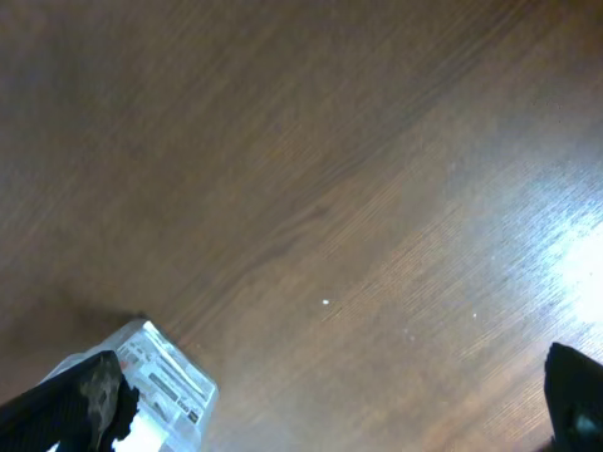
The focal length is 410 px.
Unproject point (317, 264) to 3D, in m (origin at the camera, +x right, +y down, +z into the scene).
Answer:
(0.014, 0.034, 0.363)

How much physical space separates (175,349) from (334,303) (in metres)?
0.16

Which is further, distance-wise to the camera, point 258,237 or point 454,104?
point 258,237

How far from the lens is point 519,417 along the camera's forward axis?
1.231ft

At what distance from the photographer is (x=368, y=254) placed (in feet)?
1.17

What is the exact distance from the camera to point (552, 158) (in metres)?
0.32

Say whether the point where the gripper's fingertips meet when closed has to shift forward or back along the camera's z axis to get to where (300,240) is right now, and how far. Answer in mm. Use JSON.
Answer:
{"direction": "forward", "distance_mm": 265}

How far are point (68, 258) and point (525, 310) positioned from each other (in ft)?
1.38

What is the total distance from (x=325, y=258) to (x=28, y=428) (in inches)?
11.88

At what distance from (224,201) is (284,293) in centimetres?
9.8

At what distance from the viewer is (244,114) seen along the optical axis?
1.120 ft

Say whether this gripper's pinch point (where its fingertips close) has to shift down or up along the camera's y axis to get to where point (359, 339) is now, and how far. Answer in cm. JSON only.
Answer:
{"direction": "down", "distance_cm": 7.0}

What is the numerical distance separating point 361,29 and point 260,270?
218mm

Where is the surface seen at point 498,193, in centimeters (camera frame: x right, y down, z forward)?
(16.4, -2.7, 33.2)

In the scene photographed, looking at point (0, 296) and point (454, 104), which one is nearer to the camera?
point (454, 104)

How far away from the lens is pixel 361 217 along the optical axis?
1.146 ft

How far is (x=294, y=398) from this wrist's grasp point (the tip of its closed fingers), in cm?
33.0

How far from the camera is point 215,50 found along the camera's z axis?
0.33 meters

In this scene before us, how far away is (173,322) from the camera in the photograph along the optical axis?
39.2 centimetres

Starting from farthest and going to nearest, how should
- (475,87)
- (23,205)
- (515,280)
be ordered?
1. (23,205)
2. (515,280)
3. (475,87)

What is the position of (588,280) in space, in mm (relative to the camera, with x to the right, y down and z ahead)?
(248, 47, 339)

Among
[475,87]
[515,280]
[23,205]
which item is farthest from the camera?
[23,205]

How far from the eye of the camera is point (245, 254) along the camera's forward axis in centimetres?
36.9

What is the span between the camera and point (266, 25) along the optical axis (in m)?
0.32

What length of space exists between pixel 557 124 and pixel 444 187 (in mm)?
100

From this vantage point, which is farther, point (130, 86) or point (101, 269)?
point (101, 269)

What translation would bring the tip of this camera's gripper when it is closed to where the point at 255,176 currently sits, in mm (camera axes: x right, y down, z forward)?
(-43, -77, 257)
